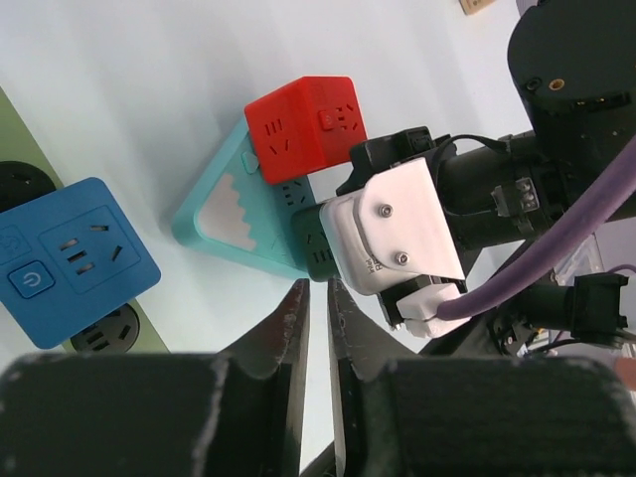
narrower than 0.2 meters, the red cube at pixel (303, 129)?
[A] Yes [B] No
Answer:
[A]
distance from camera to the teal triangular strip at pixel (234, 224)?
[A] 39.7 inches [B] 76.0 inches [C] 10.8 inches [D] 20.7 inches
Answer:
[C]
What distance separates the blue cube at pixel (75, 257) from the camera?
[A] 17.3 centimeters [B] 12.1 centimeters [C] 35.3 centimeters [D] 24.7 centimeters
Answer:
[A]
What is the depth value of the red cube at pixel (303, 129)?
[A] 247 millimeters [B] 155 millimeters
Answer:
[A]
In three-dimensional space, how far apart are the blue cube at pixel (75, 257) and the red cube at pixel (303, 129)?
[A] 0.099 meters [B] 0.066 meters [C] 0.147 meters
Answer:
[C]
